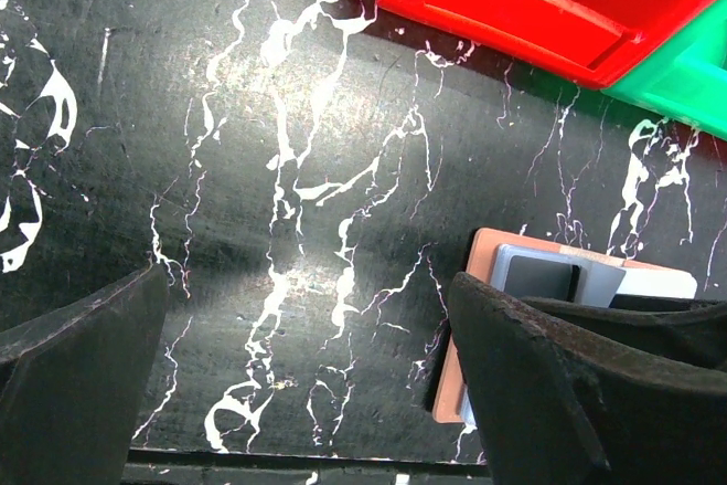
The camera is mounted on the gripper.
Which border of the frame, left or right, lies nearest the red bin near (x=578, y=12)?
right
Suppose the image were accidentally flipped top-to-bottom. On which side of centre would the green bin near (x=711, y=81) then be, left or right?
right
